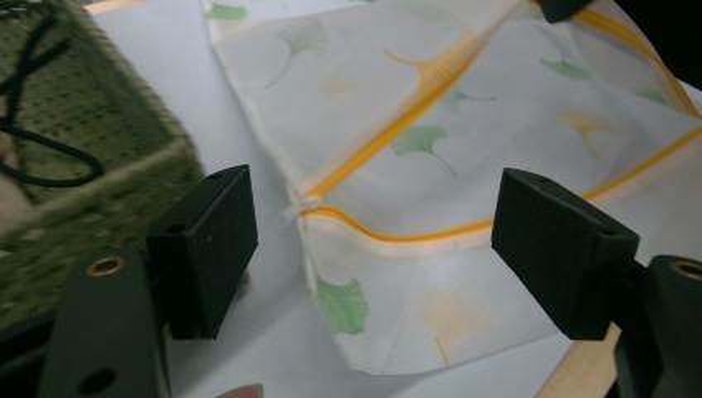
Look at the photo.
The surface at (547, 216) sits 8.3 centimetres from the camera.
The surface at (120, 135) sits 27.2 centimetres from the camera.
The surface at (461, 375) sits 20.1 centimetres from the camera.
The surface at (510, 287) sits 23.2 centimetres from the camera.
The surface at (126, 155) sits 26.2 centimetres from the camera.
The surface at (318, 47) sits 36.2 centimetres from the camera.
